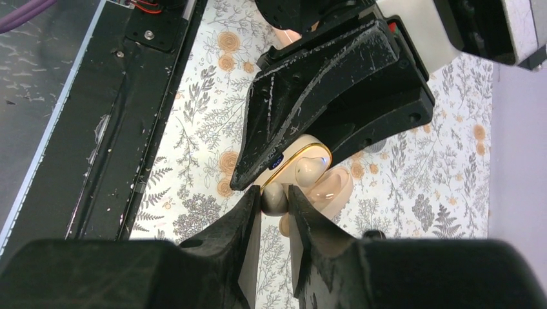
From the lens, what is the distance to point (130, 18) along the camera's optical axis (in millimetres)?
436

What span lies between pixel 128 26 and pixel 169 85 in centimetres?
11.0

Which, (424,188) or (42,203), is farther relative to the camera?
(424,188)

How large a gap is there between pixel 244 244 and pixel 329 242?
22mm

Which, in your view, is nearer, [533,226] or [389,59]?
[389,59]

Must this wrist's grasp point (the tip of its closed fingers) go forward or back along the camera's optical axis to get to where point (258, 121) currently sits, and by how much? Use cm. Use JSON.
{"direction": "forward", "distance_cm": 3.9}

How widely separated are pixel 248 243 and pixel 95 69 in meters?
0.453

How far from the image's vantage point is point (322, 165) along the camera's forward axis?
0.158 m

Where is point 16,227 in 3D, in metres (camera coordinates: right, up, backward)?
(-0.332, -0.089, -0.353)

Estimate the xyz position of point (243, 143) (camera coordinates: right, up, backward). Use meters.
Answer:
(-0.022, 0.009, -0.188)

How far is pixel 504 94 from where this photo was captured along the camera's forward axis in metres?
0.684

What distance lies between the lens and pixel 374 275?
3.0 cm

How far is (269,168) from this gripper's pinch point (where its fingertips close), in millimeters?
22

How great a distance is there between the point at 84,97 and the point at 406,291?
0.482 meters

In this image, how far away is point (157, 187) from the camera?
415 millimetres

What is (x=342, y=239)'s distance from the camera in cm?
7.7

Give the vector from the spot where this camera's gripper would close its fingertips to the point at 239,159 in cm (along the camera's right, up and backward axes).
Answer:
(-2.3, 1.7, -3.5)

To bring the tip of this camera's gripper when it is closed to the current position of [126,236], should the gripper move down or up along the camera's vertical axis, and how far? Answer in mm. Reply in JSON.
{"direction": "down", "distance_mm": 94}

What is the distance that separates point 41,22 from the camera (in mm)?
400

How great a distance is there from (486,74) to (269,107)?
766 millimetres

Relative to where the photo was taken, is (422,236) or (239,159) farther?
(422,236)

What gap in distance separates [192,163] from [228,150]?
0.061 meters

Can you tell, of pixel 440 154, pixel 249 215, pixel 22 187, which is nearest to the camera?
pixel 249 215

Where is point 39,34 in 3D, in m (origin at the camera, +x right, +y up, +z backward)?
(-0.339, 0.177, -0.396)

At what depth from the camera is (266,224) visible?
0.459m

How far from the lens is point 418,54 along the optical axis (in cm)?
16.1

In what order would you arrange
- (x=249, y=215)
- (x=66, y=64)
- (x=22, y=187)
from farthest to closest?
(x=66, y=64)
(x=22, y=187)
(x=249, y=215)
